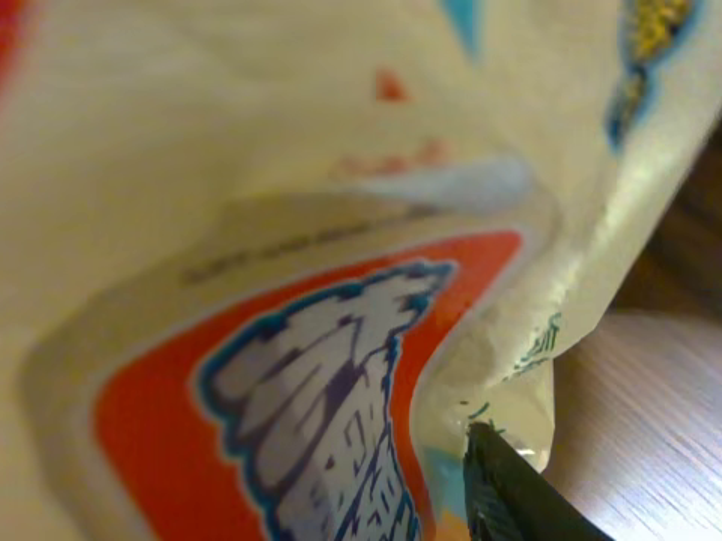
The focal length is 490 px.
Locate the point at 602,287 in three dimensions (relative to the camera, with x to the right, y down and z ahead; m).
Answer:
(0.046, 0.003, 0.092)

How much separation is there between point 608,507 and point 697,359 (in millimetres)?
46

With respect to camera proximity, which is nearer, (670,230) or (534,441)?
(670,230)

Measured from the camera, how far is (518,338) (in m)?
0.10

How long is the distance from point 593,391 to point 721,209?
0.04 m

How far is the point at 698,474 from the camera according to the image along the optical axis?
91 mm

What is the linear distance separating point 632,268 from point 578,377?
2.9cm

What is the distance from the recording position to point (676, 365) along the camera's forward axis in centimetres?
8.7

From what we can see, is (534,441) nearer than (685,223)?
No

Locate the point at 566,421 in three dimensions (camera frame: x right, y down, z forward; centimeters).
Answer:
(4.7, 3.4, 11.0)

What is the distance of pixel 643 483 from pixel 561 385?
0.03m

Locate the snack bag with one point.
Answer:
(271, 226)

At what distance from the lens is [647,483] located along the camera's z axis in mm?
100

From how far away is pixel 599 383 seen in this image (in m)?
0.10

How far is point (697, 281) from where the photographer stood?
0.261ft

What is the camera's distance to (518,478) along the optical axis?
0.07 meters

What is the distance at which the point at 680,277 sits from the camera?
81mm
